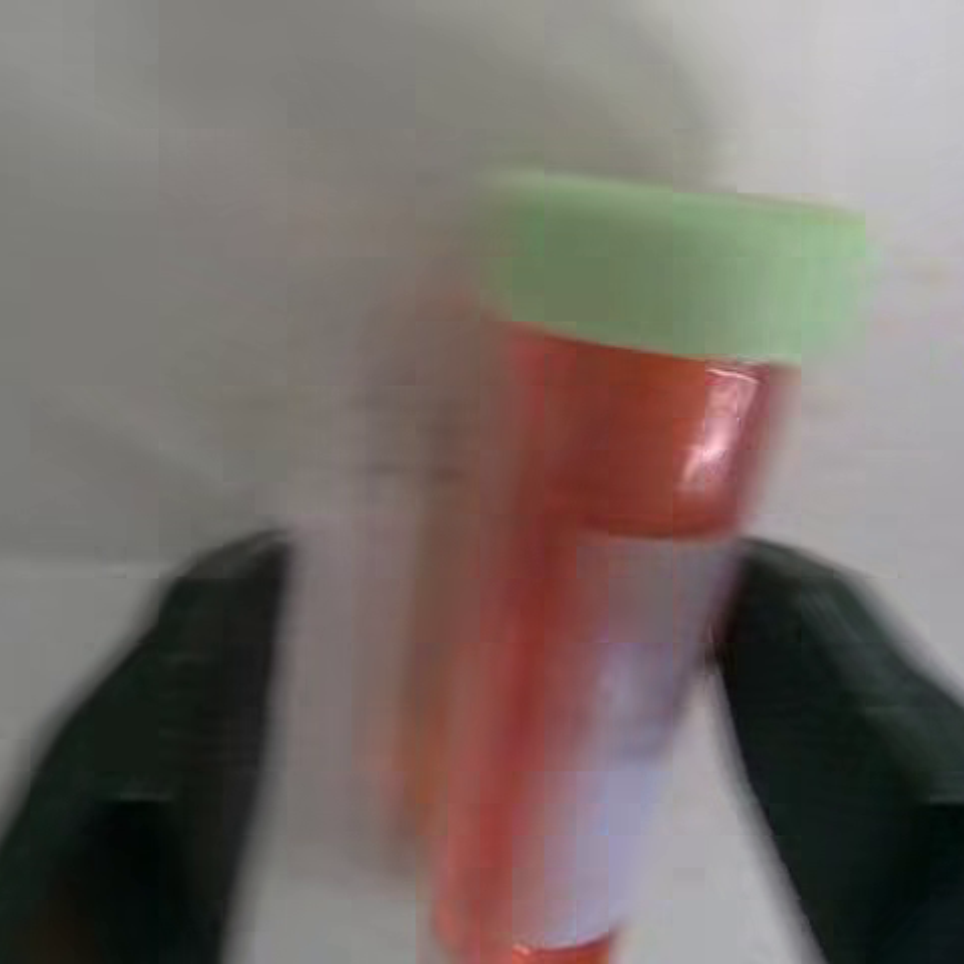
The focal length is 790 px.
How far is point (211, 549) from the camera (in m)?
0.101
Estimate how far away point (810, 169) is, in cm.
8.5
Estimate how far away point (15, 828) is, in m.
0.061
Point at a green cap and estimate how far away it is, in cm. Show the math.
Position in the image: (609, 262)
Edges: (663, 353), (682, 193)
Apparent size = sqrt((682 - 663)^2 + (353 - 193)^2) = 161 px
Physical size: about 1.4 cm
Distance from the camera = focal length * physical size / apparent size = 790 * 1.4 / 161 = 6.9 cm
